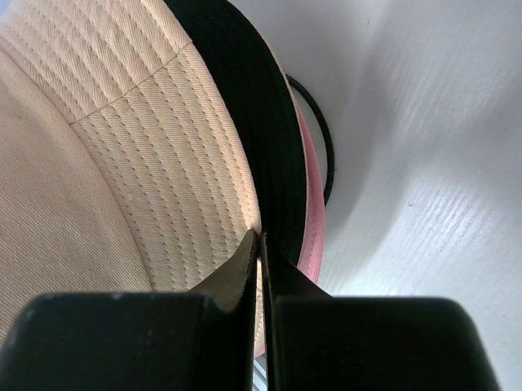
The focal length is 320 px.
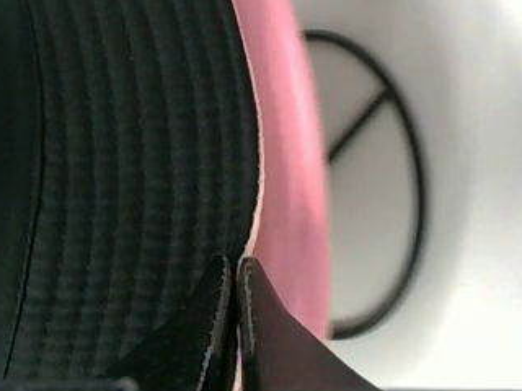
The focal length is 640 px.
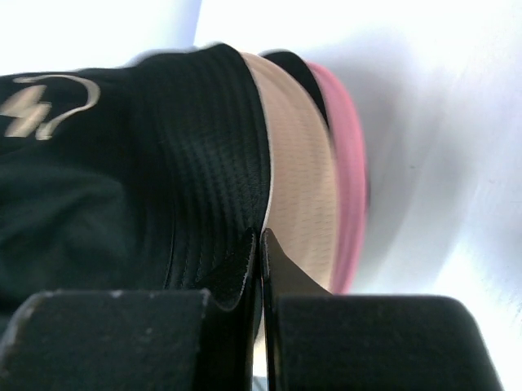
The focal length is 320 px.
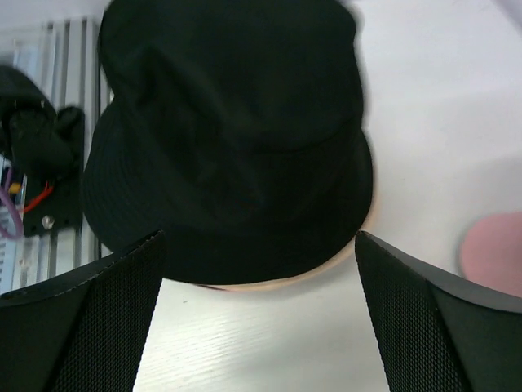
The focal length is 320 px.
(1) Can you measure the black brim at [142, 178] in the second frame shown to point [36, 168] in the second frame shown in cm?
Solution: 2.8 centimeters
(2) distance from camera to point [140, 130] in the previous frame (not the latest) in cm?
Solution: 14.3 centimeters
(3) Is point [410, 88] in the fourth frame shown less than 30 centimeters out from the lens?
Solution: Nope
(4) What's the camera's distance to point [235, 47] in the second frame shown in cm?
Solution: 16.5 centimeters
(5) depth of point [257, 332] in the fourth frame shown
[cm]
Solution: 34.9 centimeters
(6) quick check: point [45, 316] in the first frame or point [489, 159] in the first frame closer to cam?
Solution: Point [45, 316] in the first frame
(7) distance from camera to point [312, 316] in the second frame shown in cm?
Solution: 16.0 centimeters
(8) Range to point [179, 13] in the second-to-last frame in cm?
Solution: 62.4 centimeters
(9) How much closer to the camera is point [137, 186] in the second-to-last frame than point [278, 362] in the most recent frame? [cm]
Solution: 20.0 centimeters
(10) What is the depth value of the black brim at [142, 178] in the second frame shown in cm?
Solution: 16.2 centimeters
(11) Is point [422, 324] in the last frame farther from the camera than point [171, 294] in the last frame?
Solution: Nope
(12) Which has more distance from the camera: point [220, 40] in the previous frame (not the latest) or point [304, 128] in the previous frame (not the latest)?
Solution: Point [220, 40] in the previous frame (not the latest)
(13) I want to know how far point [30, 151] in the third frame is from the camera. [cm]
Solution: 13.3 centimeters
